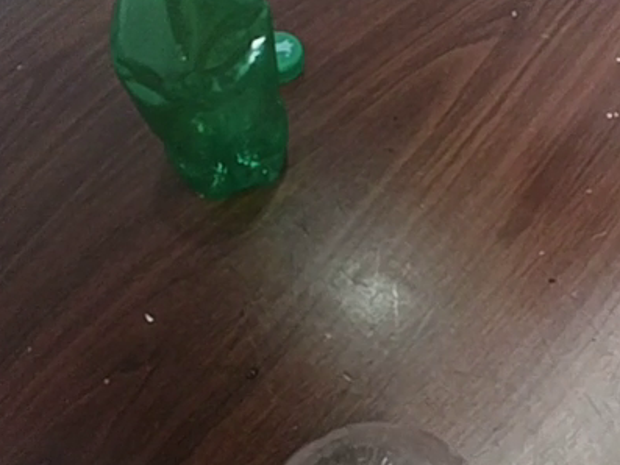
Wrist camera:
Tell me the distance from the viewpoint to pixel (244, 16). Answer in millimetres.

169

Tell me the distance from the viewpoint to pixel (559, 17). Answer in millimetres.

299

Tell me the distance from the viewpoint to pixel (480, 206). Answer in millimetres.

258

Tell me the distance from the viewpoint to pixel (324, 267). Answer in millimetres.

253

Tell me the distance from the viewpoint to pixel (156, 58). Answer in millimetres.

161

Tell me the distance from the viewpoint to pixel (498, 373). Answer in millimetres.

230

